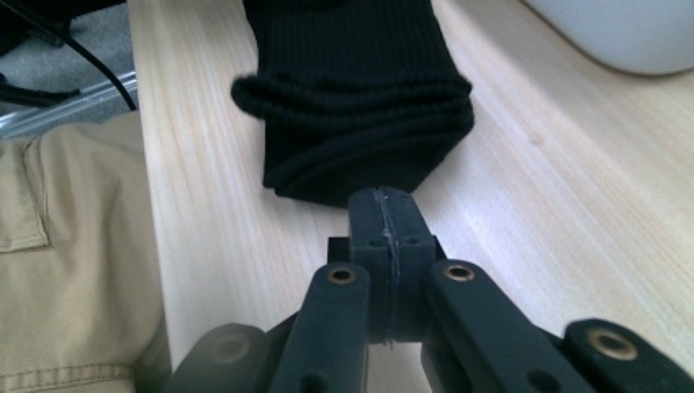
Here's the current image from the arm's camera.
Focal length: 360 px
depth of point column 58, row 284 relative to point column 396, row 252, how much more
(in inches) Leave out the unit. 6.5
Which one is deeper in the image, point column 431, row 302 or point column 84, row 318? point column 84, row 318
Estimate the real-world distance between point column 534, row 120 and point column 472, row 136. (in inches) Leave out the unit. 1.0
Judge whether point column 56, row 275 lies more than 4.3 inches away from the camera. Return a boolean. True
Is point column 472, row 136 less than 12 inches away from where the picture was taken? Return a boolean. True
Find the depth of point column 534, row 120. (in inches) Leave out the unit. 5.6
